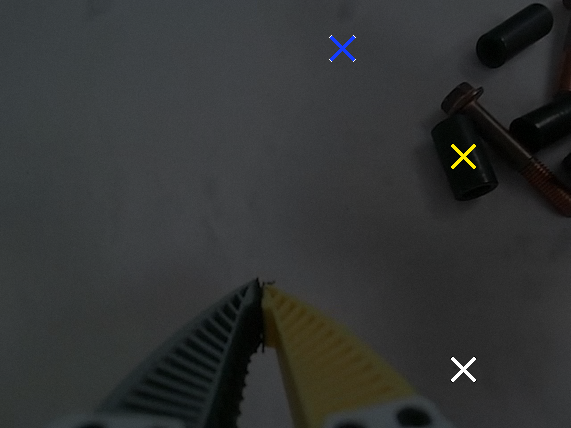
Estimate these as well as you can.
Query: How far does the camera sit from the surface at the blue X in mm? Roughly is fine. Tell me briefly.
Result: About 213 mm from the camera.
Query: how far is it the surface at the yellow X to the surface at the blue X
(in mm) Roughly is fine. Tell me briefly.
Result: About 88 mm.
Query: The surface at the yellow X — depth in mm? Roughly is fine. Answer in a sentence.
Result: It's roughly 171 mm from the lens.
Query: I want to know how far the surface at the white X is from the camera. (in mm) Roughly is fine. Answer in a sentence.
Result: It's about 152 mm away.
